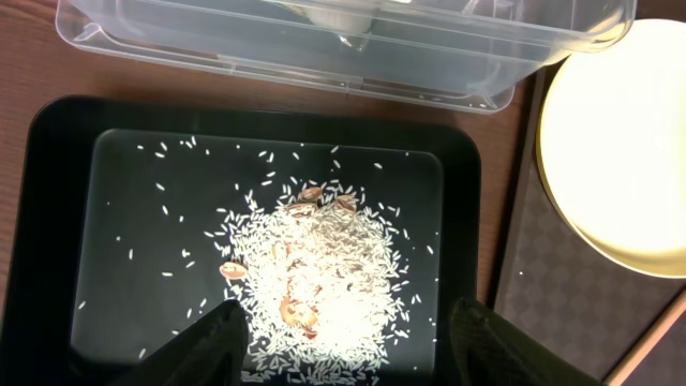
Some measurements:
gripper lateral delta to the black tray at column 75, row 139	left by 0.177 m
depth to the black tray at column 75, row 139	0.226 m
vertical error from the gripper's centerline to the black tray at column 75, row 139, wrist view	up by 0.005 m
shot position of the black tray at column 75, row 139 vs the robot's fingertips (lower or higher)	higher
